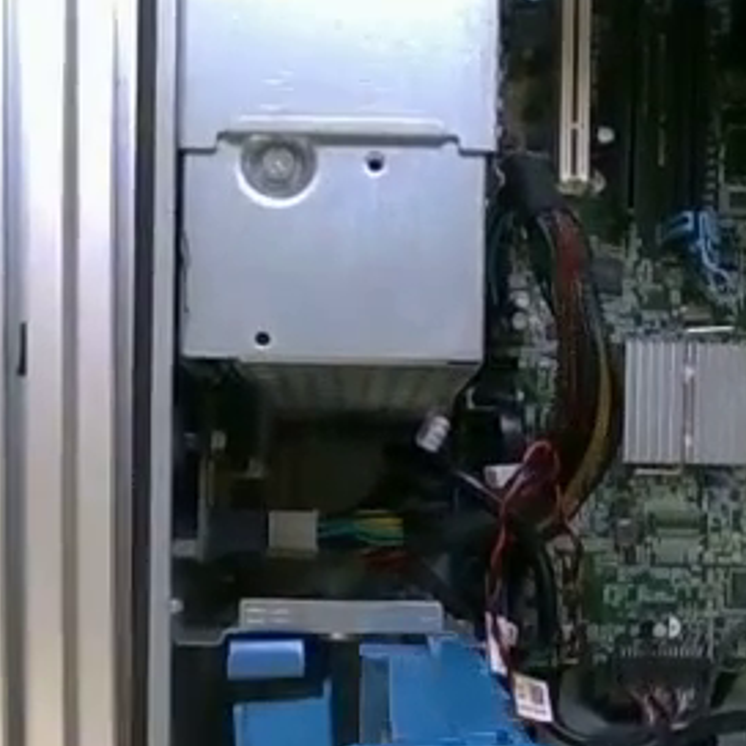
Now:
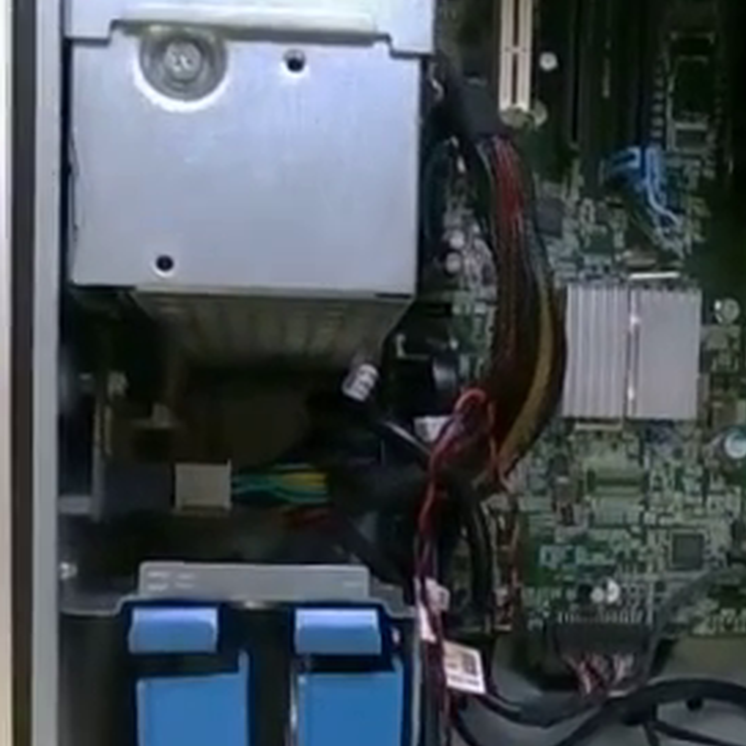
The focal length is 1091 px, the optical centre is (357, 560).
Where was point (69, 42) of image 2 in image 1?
[182, 152]
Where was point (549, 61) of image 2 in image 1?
[607, 135]
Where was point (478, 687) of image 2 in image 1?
[546, 716]
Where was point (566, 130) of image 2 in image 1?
[623, 197]
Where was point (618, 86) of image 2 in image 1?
[672, 155]
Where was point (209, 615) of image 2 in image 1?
[297, 646]
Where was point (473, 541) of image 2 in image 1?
[539, 580]
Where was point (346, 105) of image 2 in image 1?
[420, 199]
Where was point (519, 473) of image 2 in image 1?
[583, 516]
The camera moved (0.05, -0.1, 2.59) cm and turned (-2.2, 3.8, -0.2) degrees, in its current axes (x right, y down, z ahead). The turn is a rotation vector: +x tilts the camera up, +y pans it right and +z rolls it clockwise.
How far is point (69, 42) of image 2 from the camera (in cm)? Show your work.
In image 1: (182, 152)
Lens distortion: small
Without the rotation = (182, 152) rotated by (2.2, -3.8, 0.2) degrees = (105, 97)
Parallax in y = 97 - 42 = 55 px
Pixels from centre = 97 - 560 = -463 px
Depth = (focal length · move down - pixels from centre · move ahead) / parallax = (1091 · (-0.1) - (-463) · 2.59) / 55 = (-109.1 - (-1199.17)) / 55 = 1090.07 / 55 = 19.8 cm
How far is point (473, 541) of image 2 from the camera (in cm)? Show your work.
In image 1: (539, 580)
Lens distortion: small
Without the rotation = (539, 580) rotated by (2.2, -3.8, 0.2) degrees = (465, 539)
Parallax in x = 465 - 473 = -8 px, too small to triangulate
Estimated depth ≈ 28.4 cm
